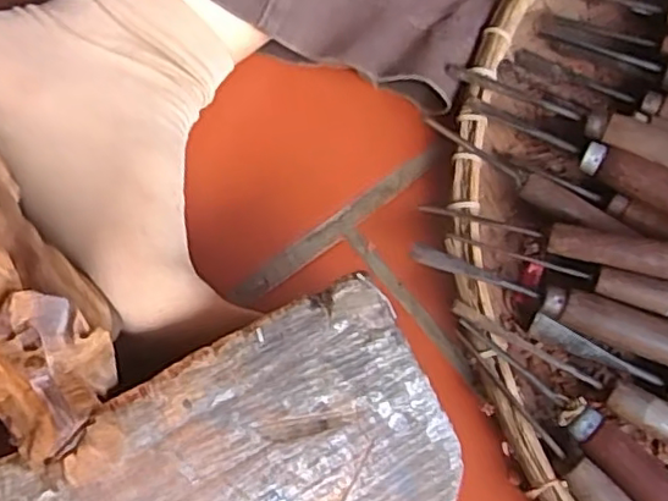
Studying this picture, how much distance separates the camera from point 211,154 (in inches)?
16.25

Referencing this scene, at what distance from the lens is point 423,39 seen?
391 mm

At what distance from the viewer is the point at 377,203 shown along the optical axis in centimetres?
38.2

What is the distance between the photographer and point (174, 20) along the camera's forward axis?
362mm

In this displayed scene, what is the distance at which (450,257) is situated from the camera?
34.1 cm

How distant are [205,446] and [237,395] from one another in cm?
2.3

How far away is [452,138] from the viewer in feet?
1.216

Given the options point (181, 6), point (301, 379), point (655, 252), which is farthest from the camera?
point (181, 6)

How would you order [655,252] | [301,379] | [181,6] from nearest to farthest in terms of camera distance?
[301,379]
[655,252]
[181,6]

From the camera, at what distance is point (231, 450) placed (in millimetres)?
270

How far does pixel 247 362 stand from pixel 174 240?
0.076 meters

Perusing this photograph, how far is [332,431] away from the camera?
10.96 inches

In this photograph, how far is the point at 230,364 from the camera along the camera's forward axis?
10.72 inches

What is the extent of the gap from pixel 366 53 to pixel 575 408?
0.217m

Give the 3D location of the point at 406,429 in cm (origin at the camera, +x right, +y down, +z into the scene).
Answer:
(3.1, 7.5, 28.6)

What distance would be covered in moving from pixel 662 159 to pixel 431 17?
5.86 inches

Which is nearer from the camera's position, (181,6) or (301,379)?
(301,379)

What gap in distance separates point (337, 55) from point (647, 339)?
0.218 metres

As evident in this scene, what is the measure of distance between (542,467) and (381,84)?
8.74 inches

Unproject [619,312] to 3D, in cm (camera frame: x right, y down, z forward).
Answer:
(13.4, 3.0, 31.9)

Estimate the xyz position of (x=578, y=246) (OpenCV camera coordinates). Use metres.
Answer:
(0.118, -0.001, 0.332)
